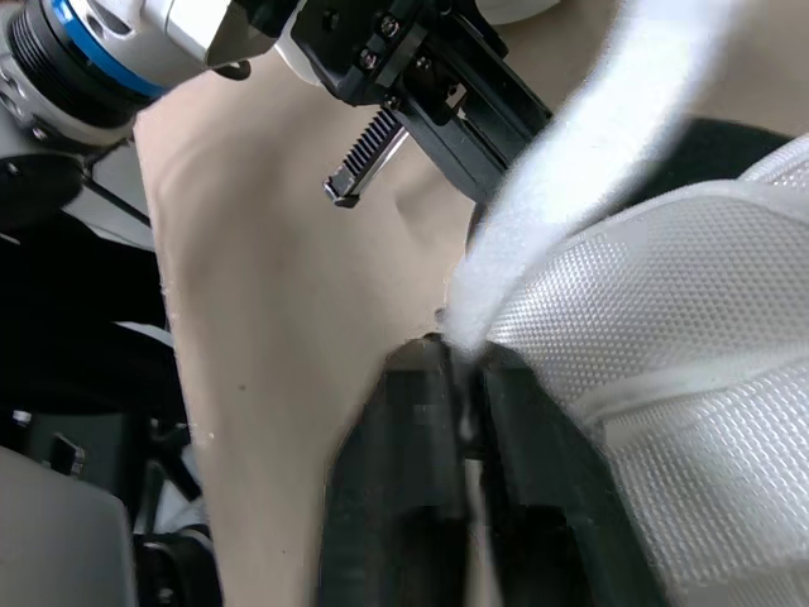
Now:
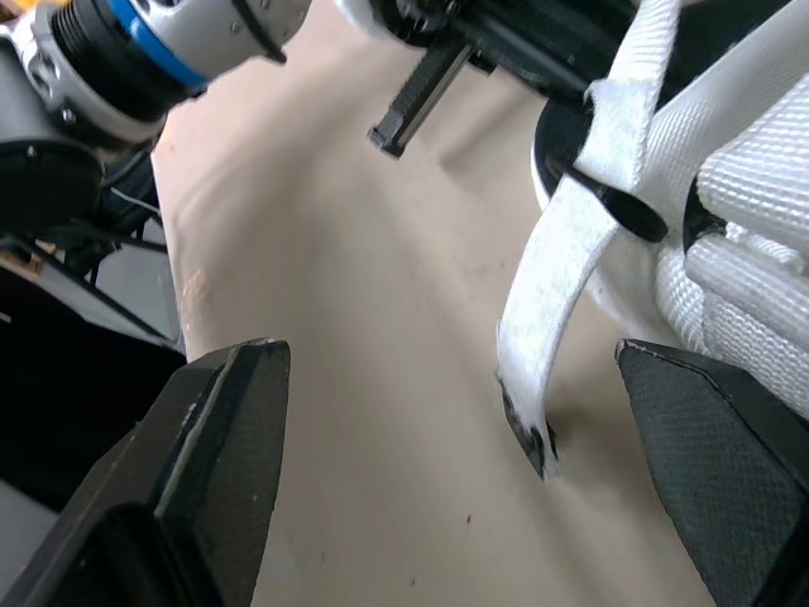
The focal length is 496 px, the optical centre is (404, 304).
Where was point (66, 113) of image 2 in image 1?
[36, 132]
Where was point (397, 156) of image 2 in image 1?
[351, 206]
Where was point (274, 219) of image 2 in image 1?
[247, 219]
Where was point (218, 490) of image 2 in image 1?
on the gripper
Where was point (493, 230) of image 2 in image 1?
[434, 291]
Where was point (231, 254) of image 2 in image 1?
[208, 247]
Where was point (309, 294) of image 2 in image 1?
[275, 311]
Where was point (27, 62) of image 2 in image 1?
out of view
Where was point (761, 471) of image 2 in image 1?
on the gripper
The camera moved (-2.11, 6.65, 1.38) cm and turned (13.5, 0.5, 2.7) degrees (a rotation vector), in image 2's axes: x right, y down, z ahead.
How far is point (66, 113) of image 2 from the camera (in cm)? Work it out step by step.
Match in image 1: (36, 132)
Lens distortion: small
Without the rotation = (36, 132) rotated by (-13.5, -0.5, -2.7) degrees = (42, 271)
Parallax in y = 271 − 113 = 158 px
Pixels from centre = 271 − 304 = -33 px
Depth = (focal length × move down − pixels from centre × move ahead) / parallax = (496 × 6.65 − (-33) × 1.38) / 158 = (3298.4 − (-45.54)) / 158 = 3343.94 / 158 = 21.2 cm
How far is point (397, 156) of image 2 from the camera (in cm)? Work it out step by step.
Match in image 1: (351, 206)
Lens distortion: small
Without the rotation = (351, 206) rotated by (-13.5, -0.5, -2.7) degrees = (346, 327)
Parallax in y = 327 − 156 = 171 px
Pixels from centre = 327 − 304 = 23 px
Depth = (focal length × move down − pixels from centre × move ahead) / parallax = (496 × 6.65 − 23 × 1.38) / 171 = (3298.4 − 31.74) / 171 = 3266.66 / 171 = 19.1 cm
